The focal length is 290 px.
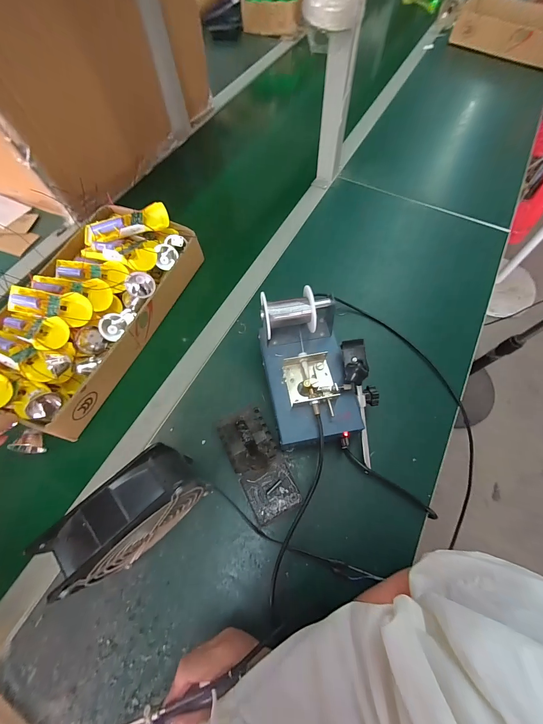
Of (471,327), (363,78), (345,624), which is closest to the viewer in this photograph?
(345,624)

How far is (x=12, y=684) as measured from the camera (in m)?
0.30

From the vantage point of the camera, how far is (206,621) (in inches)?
13.32

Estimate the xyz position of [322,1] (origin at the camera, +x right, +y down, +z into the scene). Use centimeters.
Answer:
(6.4, -45.8, 37.0)

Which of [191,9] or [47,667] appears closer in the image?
[47,667]

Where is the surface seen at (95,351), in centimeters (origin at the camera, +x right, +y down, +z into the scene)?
(-27.3, -1.6, 45.3)

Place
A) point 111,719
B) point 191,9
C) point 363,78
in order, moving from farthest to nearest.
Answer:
point 363,78, point 191,9, point 111,719

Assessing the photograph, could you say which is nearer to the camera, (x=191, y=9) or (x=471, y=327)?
(x=471, y=327)

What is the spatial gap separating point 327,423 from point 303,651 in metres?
0.22

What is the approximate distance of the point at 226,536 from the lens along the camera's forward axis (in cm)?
38.1

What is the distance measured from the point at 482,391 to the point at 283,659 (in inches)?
45.34

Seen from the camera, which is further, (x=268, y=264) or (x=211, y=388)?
(x=268, y=264)

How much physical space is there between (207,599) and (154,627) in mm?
63

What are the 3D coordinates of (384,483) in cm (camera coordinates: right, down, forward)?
(15.7, 16.9, 40.6)

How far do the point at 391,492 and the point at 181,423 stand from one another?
1.048ft

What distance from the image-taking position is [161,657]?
0.32m

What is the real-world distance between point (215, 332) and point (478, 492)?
3.465 ft

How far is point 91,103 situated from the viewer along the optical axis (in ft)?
1.83

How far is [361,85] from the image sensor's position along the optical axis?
1.39 meters

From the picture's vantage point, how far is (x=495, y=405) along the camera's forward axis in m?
1.11

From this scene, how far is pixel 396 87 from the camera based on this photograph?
72.8 centimetres

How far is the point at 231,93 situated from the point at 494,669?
1.10 meters

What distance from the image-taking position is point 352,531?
15.03 inches
